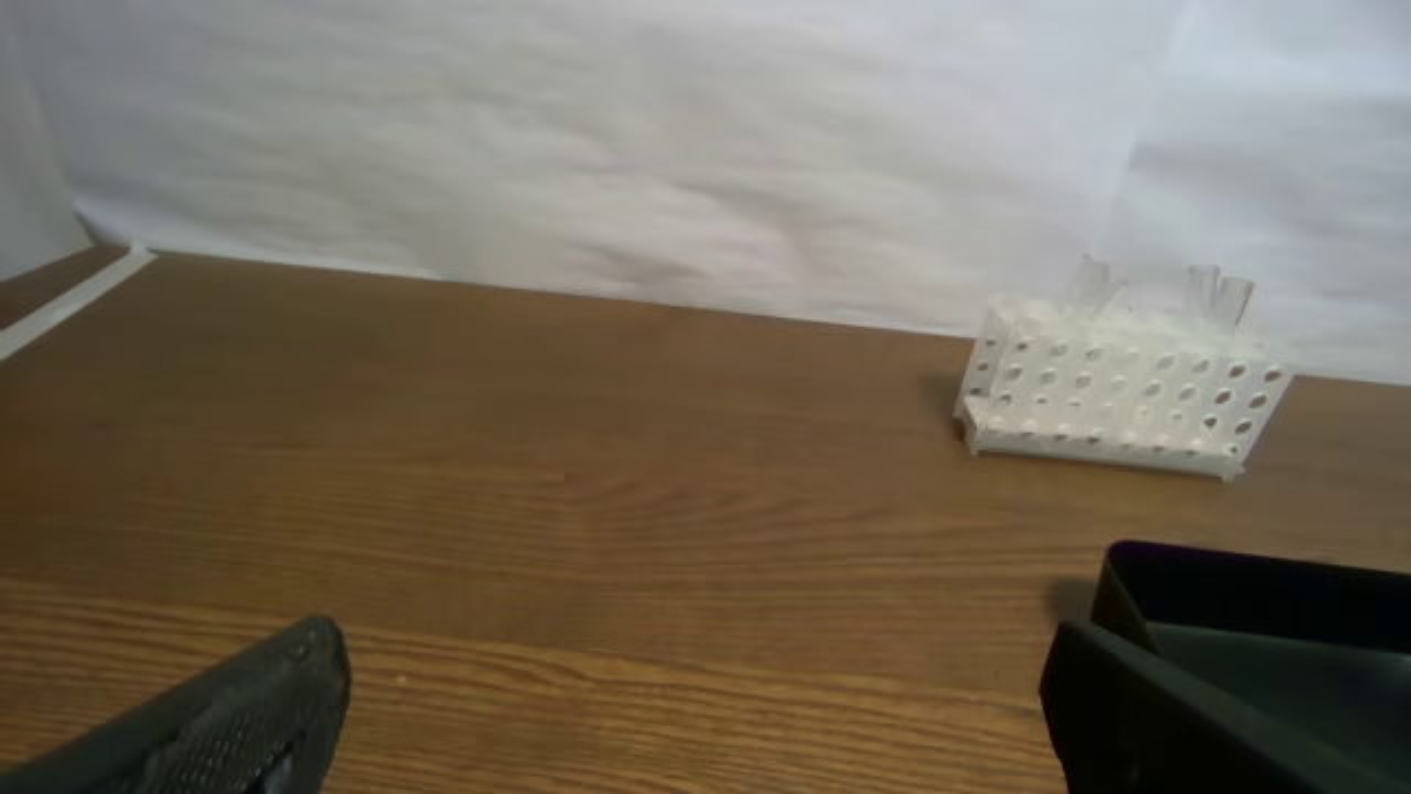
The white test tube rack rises 91 mm from the table.
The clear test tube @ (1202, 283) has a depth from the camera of 595 mm.
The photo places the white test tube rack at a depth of 432 mm.
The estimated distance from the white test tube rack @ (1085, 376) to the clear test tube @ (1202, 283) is 264 mm.
